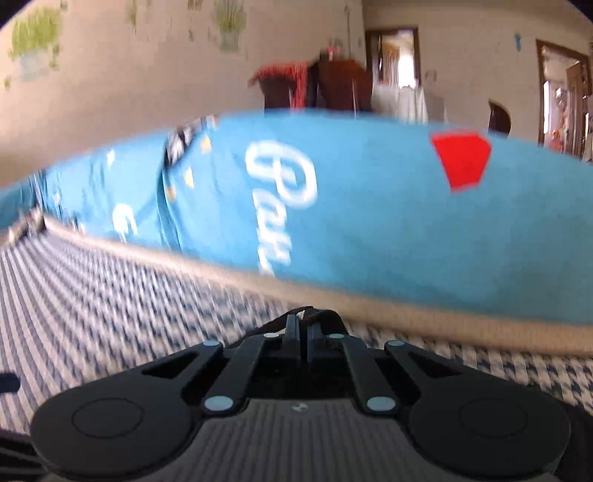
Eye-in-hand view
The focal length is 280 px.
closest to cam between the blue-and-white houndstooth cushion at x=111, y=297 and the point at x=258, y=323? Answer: point at x=258, y=323
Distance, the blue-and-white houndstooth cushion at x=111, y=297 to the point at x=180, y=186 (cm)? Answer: 16.8
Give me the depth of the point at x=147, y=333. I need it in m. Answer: 0.232
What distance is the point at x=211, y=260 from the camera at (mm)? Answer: 324
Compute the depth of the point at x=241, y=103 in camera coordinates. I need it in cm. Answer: 161.2
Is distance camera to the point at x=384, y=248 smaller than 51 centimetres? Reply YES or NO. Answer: YES
